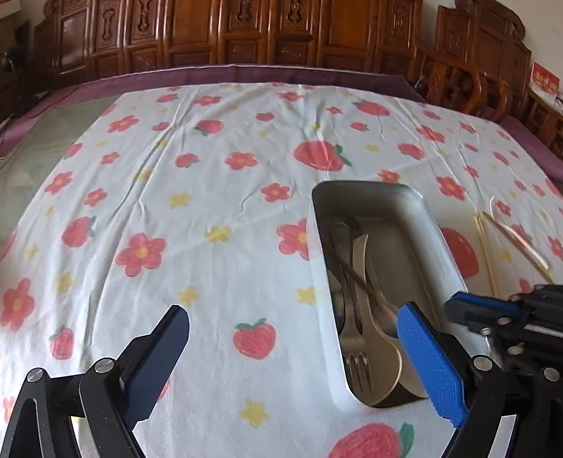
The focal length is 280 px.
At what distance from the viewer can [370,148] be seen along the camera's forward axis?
42.0 centimetres

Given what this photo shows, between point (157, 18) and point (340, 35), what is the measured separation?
33.37 inches

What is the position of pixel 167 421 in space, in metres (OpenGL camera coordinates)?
(-0.088, -0.145, -0.162)

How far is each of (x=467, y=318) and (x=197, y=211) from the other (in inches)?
11.00

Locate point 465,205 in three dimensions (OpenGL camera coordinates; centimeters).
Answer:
(26.9, 3.5, -34.5)

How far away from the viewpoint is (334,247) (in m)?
0.276

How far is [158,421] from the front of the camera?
0.526 ft

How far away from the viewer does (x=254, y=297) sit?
241 mm

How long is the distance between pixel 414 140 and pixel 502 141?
35.6cm

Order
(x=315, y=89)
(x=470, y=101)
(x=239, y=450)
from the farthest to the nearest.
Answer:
(x=470, y=101) → (x=315, y=89) → (x=239, y=450)

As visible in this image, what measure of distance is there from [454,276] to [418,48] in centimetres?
123.7

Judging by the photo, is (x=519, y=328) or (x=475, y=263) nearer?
(x=519, y=328)

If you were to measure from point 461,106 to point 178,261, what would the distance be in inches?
38.51

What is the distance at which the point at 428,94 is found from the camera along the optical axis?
934mm

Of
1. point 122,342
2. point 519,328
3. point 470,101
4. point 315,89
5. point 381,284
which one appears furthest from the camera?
point 470,101

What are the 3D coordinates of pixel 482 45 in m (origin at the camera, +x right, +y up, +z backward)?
(1.028, 0.964, -0.925)

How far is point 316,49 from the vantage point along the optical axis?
1042mm

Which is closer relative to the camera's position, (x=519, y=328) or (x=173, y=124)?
(x=519, y=328)

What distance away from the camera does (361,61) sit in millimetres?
1067

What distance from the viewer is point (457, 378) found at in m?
0.062

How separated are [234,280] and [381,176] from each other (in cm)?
24.8

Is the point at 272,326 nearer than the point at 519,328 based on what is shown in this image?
No

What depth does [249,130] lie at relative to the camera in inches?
16.95
